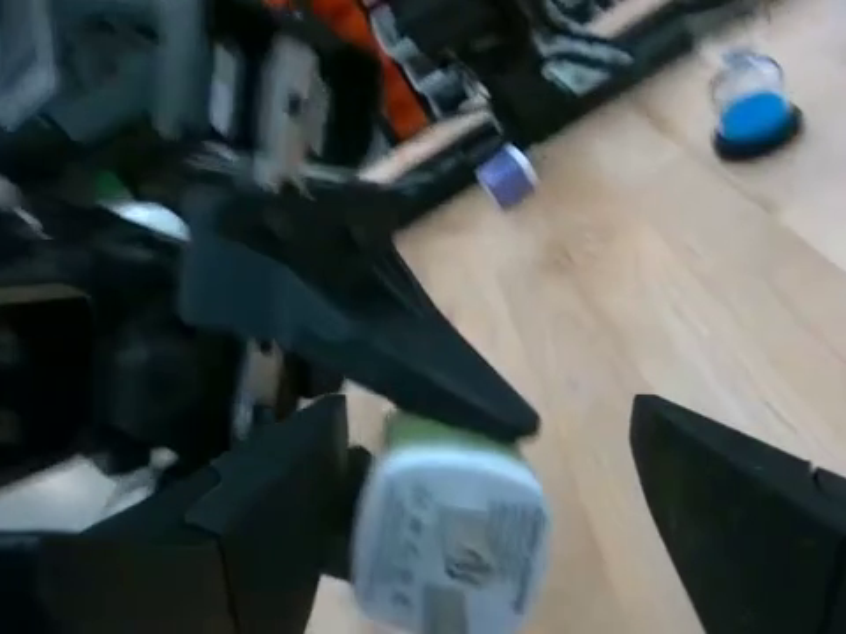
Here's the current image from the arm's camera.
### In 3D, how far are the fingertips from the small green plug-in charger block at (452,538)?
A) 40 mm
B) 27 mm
B) 27 mm

